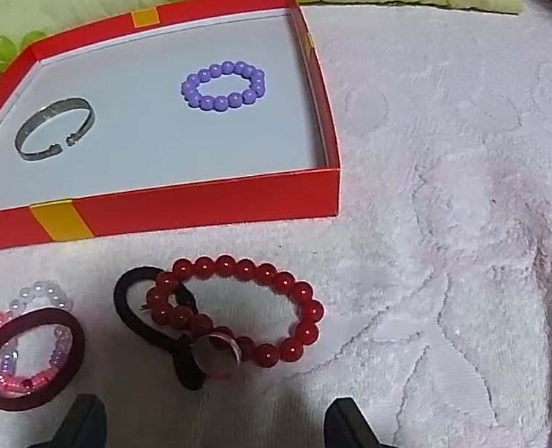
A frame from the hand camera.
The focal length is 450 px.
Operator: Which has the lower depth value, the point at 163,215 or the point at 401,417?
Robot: the point at 401,417
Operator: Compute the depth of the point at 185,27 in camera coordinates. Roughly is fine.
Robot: 39 cm
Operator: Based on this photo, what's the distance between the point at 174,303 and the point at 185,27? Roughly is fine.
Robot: 30 cm
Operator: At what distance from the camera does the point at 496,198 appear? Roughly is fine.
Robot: 23 cm
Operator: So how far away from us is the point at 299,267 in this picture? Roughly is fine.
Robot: 20 cm
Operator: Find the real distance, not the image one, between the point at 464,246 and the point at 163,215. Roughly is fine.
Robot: 15 cm
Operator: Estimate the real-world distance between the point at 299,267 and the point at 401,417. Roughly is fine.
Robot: 8 cm
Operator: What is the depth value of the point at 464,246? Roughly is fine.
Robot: 21 cm
